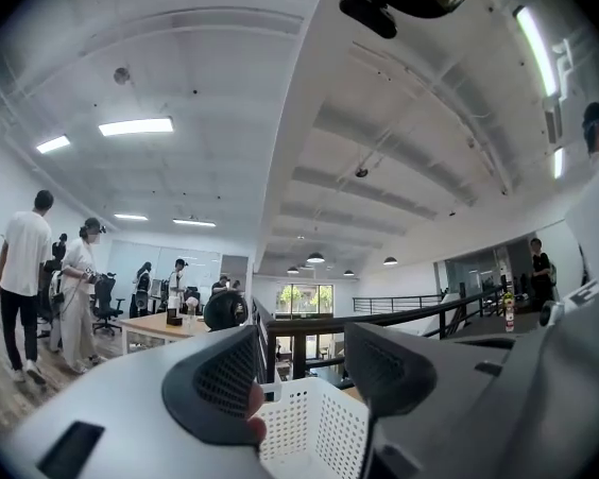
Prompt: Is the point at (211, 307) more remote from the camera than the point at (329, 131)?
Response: Nope.

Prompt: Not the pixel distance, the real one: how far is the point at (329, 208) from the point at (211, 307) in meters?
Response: The 3D distance between the point at (329, 208) and the point at (211, 307) comes to 5.13 metres.

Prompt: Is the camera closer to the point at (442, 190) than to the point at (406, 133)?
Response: Nope.

